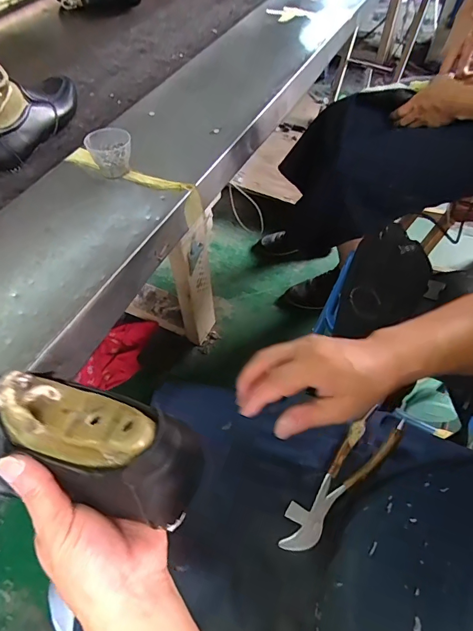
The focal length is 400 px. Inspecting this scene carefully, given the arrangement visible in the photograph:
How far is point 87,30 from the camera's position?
1115 mm

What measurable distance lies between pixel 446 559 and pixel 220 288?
1.156m

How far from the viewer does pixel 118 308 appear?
50.6cm

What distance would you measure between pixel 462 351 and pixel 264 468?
10.30 inches

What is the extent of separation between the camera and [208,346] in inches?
48.63

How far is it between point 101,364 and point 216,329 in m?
0.363

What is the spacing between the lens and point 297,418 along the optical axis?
0.344 meters

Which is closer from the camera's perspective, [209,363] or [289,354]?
[289,354]

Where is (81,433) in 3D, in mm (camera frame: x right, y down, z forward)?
(-98, 75, 256)

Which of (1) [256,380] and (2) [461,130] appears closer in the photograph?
(1) [256,380]

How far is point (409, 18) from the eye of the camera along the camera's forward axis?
81.50 inches

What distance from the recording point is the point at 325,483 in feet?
1.516

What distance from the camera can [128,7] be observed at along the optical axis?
1.126 m

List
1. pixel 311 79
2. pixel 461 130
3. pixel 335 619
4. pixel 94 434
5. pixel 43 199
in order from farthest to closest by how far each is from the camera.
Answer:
pixel 311 79 > pixel 461 130 > pixel 43 199 > pixel 335 619 > pixel 94 434

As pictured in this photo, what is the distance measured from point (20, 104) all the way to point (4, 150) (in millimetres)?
88

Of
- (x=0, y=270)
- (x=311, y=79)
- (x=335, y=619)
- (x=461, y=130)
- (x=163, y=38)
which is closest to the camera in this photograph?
(x=335, y=619)

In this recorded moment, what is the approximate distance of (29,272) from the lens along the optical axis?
50.5cm

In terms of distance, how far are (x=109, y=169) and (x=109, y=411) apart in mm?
445

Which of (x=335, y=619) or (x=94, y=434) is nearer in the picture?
(x=94, y=434)

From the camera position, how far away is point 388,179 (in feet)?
3.071

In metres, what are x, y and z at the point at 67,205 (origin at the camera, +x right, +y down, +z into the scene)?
(-0.240, -0.156, 0.573)

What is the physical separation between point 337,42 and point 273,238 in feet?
1.951

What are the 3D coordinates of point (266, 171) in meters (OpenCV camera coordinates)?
(0.116, -0.563, 1.581)
